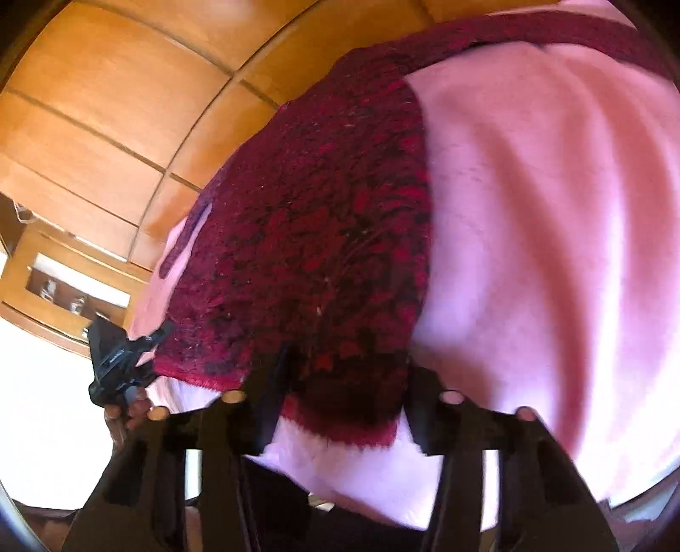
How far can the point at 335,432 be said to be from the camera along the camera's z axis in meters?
0.100

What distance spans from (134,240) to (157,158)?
516 mm

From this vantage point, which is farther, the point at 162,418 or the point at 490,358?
the point at 490,358

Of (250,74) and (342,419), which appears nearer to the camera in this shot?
(342,419)

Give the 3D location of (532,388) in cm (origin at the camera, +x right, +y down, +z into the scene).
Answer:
(7.0, 3.8, 7.1)

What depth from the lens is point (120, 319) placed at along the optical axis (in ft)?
4.438

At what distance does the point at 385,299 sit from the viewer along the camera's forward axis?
110mm

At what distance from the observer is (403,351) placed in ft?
0.319

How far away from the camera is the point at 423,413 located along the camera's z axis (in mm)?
73

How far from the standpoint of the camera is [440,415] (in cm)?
7.0

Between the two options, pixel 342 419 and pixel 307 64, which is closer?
pixel 342 419

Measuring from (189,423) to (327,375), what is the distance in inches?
2.46

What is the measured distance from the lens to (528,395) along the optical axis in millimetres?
71

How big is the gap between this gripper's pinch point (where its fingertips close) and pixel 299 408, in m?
0.033

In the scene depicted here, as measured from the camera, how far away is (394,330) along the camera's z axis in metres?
0.103

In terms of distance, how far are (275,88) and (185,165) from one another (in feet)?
1.127

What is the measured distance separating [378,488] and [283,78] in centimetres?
62.1

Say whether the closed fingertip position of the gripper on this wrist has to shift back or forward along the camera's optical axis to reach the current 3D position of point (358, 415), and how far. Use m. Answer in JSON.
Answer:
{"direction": "back", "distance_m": 0.033}

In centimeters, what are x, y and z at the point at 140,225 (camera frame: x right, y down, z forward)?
(-77.2, -22.9, 78.5)

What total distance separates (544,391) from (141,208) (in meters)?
1.053

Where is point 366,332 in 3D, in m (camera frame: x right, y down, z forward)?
(0.011, 0.020, 0.109)

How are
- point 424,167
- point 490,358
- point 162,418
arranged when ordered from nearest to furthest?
point 162,418 < point 490,358 < point 424,167

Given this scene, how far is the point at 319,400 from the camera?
10.8 centimetres

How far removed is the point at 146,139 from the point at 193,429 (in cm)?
76.8

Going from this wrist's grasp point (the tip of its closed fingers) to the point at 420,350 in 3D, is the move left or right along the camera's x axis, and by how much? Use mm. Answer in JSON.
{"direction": "right", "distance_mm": 33}

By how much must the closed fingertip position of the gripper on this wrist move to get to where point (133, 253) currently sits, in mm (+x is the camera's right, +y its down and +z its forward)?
(-954, -182, 807)

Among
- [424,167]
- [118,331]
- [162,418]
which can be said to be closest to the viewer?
[162,418]
